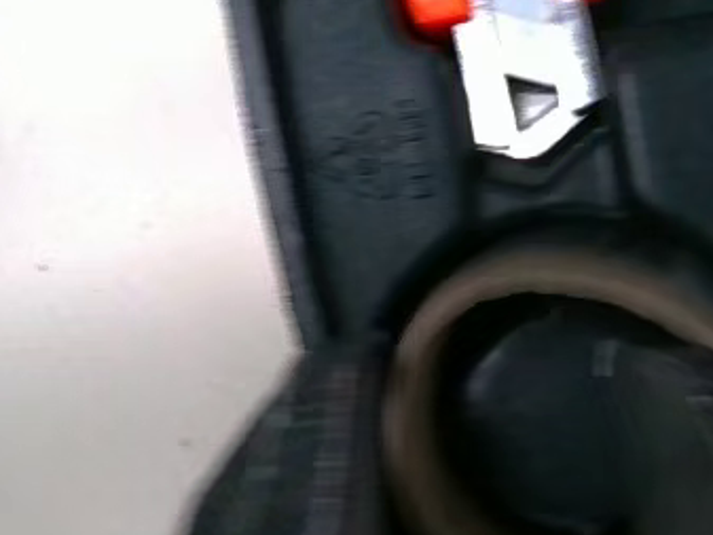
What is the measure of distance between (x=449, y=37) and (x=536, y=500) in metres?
0.058

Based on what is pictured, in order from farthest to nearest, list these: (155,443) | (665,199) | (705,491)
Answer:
(155,443) → (665,199) → (705,491)

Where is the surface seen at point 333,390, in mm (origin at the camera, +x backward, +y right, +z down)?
(-92, -2, 13)

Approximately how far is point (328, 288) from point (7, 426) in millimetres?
59

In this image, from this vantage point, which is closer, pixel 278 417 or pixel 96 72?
pixel 278 417

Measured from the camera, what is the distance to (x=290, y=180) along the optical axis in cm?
9.8

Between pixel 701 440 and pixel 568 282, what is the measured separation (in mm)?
28

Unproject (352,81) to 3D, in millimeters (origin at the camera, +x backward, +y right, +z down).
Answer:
(-101, 0, -22)

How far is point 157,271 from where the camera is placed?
12.7 cm

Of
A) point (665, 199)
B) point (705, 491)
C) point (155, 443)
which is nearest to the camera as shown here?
point (705, 491)

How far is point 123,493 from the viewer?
0.124 metres

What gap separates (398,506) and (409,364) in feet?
0.056

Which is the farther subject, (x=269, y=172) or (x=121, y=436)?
(x=121, y=436)

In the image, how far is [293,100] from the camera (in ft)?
0.333

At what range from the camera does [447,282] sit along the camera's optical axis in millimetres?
104

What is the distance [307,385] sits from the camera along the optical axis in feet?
0.305

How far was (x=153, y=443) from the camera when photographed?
124 mm

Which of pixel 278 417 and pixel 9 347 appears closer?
pixel 278 417

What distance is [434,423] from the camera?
0.339 ft

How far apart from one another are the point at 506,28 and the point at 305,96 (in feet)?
0.081

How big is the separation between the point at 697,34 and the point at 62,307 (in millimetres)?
95

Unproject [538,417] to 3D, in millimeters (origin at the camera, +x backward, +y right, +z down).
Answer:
(-103, 23, 19)

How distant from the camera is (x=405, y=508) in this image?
0.098m
